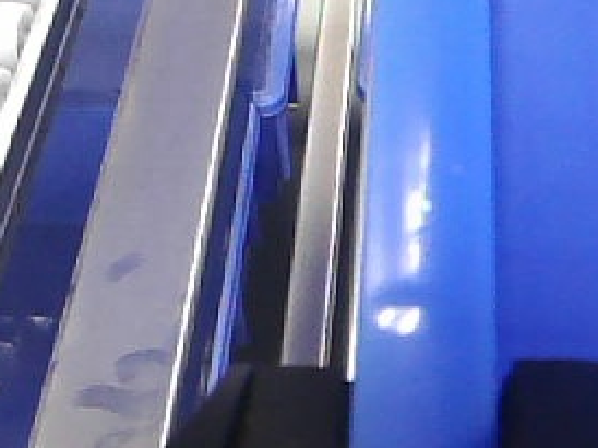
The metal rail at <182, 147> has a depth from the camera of 36.0cm.
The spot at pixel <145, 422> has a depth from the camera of 30.4cm.
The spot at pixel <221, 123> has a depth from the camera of 36.5cm.
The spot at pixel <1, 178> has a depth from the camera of 41.1cm.
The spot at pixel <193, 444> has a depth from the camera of 10.0cm.
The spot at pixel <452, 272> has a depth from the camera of 11.3cm.
